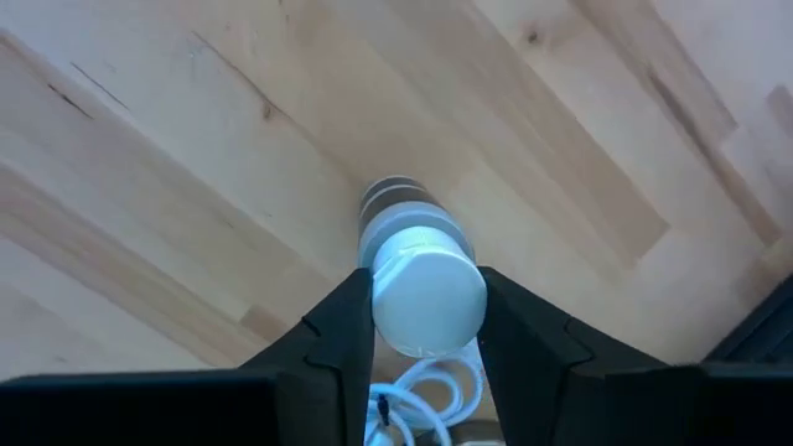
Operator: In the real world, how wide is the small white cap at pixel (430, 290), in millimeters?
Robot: About 26 mm.
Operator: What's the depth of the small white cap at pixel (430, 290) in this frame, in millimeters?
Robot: 90 mm from the camera.
